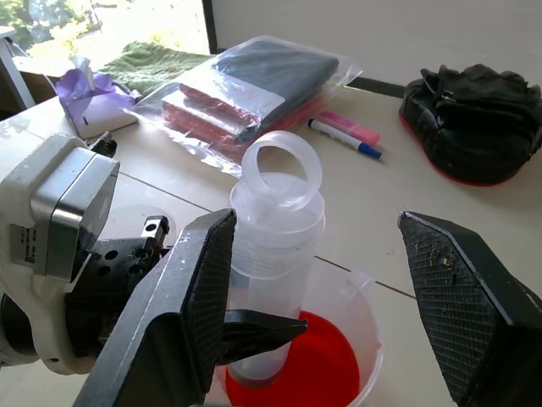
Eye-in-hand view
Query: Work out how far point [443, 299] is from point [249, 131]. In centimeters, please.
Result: 38.8 cm
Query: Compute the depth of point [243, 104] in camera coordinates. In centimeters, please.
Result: 45.0 cm
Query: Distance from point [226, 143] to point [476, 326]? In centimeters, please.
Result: 39.7 cm
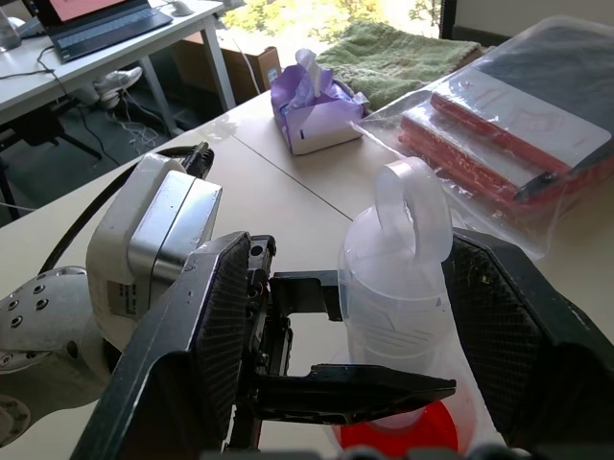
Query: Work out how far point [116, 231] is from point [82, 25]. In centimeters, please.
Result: 139.3 cm
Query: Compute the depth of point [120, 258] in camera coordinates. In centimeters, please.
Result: 11.0 cm
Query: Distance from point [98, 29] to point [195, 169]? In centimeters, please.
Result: 128.7 cm
